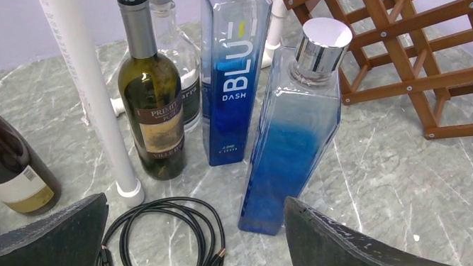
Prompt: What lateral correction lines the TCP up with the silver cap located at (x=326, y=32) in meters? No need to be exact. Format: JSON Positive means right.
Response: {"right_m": 0.09}

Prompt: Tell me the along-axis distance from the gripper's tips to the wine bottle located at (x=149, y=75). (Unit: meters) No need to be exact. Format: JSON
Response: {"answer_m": 0.20}

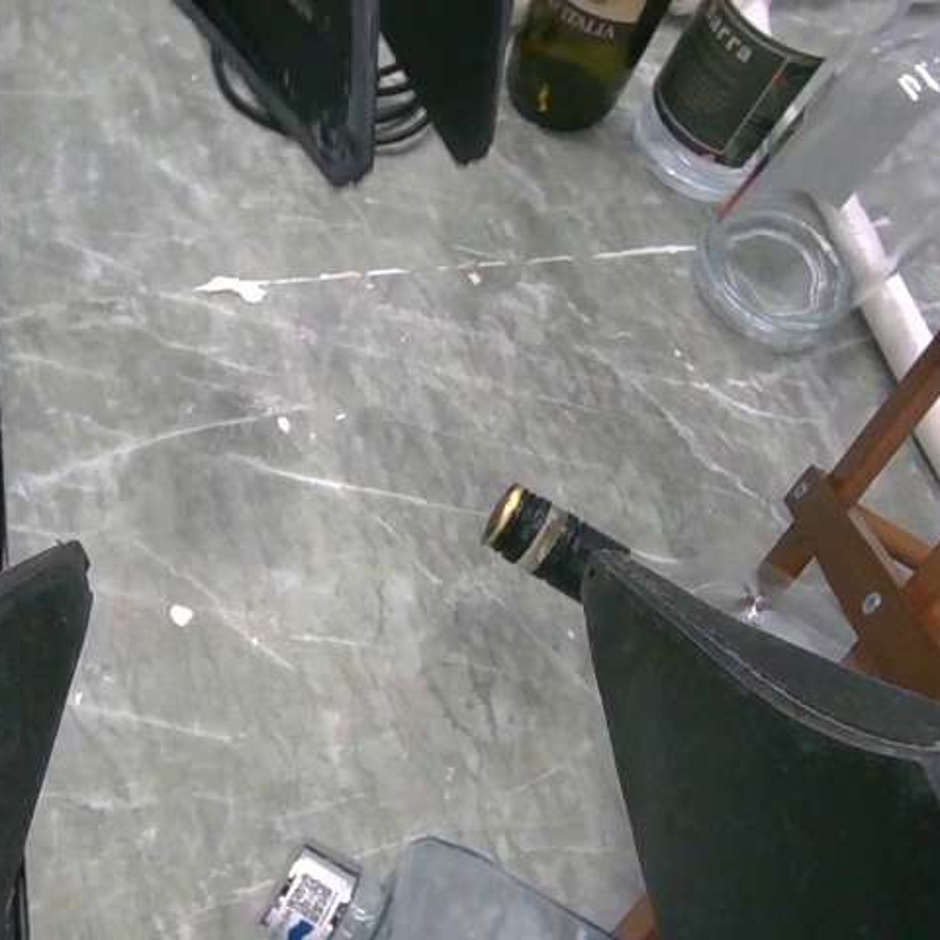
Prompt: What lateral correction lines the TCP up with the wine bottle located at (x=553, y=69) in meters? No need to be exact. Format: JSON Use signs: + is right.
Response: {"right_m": 0.11}

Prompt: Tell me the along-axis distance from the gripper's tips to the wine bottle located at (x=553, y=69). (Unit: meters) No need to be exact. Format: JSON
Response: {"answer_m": 0.41}

